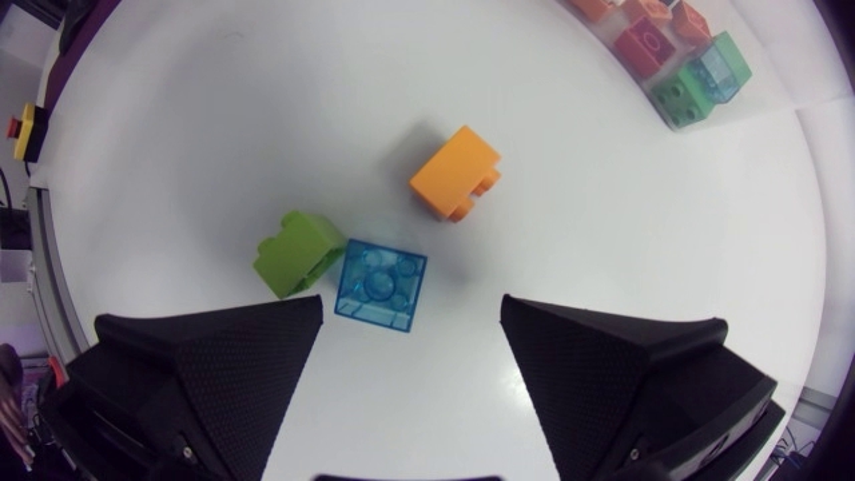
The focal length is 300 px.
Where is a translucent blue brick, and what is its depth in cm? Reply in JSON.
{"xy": [384, 271], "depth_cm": 11.6}
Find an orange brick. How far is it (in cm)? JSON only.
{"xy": [458, 174], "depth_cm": 10.8}
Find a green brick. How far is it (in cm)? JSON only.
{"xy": [298, 254], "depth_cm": 10.8}
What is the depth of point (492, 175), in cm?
11.1
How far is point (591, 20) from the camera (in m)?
0.134
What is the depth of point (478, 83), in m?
0.142
